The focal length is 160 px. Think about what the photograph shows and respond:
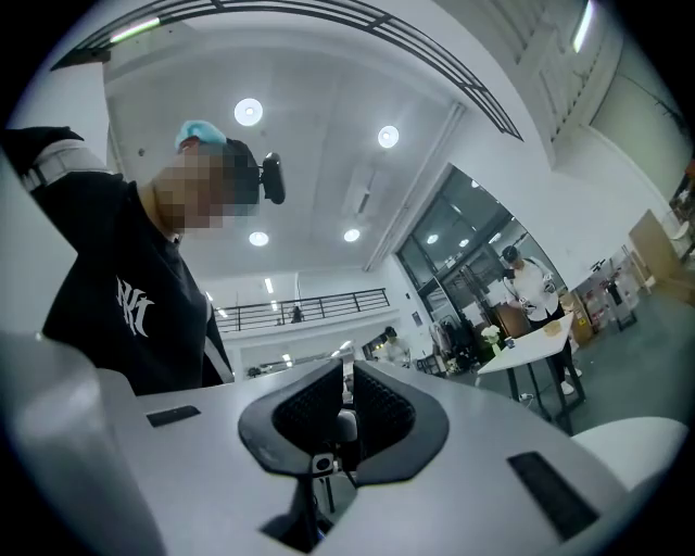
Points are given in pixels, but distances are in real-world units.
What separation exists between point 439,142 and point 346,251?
4097mm

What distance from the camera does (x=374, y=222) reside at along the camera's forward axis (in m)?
4.790

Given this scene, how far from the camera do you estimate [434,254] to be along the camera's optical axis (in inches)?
169.16

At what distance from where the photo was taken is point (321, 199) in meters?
3.969

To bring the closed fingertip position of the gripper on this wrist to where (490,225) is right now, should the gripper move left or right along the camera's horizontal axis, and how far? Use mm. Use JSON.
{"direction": "right", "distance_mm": 2994}

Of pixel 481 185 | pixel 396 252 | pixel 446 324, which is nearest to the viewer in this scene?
pixel 481 185

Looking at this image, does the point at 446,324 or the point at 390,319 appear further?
the point at 390,319

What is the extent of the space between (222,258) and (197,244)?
86.1 cm

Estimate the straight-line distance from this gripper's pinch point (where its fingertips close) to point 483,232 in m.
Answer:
4.210

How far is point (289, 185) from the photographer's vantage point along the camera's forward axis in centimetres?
349.7

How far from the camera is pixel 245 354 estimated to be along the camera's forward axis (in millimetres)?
3840

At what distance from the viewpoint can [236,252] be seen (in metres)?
4.330

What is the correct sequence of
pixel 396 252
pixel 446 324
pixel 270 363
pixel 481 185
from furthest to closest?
pixel 396 252 → pixel 270 363 → pixel 446 324 → pixel 481 185

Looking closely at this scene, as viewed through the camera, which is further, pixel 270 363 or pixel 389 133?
pixel 270 363

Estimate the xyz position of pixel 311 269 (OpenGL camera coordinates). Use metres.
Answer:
(-1.352, 0.438, -5.791)

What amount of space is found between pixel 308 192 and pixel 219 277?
13.560 ft

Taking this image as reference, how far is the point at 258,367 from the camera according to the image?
3.740 metres

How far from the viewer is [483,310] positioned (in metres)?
3.044

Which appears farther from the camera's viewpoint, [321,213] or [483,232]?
[321,213]

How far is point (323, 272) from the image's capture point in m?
5.773

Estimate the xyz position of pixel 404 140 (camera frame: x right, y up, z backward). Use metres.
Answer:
(1.312, 3.349, -3.078)

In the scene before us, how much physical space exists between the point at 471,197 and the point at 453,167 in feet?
3.159

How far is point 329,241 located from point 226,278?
3818 mm

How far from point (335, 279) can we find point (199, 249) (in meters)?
4.408

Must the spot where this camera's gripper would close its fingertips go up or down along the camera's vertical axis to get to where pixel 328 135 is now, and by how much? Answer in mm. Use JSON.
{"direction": "up", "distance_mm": 3216}

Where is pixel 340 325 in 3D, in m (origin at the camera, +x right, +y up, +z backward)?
(-0.247, -1.255, -4.698)

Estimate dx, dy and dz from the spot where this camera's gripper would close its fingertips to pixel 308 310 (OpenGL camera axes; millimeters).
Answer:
(-1211, -799, -4798)
